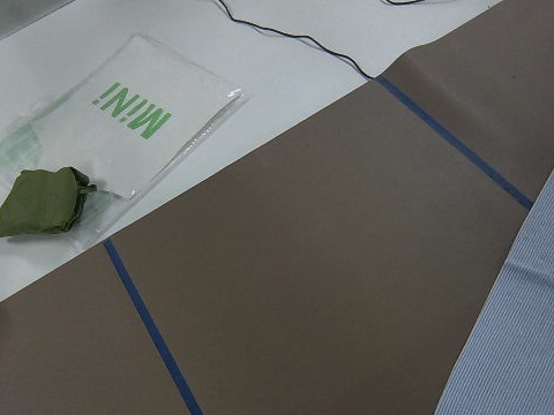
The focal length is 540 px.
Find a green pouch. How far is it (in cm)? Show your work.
Pixel: (40, 203)
Edge pixels: (1, 204), (85, 198)
Span in the image = sqrt((85 - 1)**2 + (204 - 198)**2) = 84 px
Real span ~ 12.7 cm
Distance = focal length * real span / span in the image = 540 * 12.7 / 84 = 81.6 cm
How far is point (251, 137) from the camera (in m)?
0.82
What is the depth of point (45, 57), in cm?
101.6
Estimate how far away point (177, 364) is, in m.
0.55
